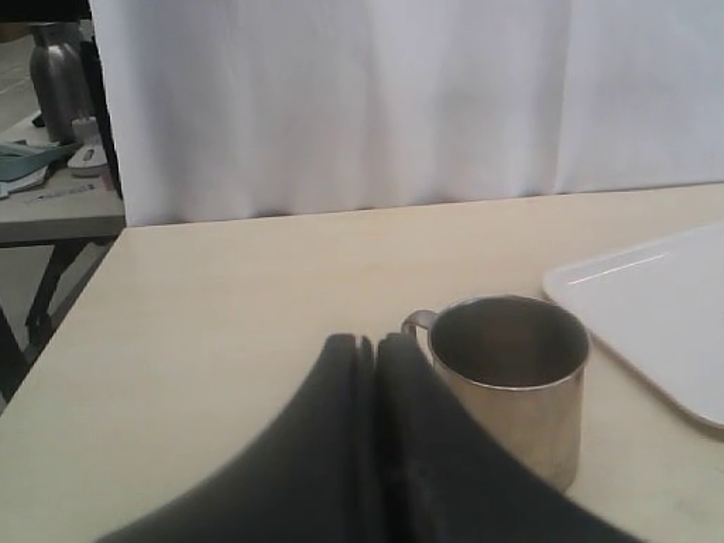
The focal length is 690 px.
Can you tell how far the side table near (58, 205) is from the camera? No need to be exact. Approximately 822 millimeters.
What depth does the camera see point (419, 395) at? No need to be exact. Approximately 94 millimeters.
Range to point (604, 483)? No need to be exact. Approximately 373 millimeters.
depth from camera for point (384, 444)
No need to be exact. Approximately 98 millimeters.
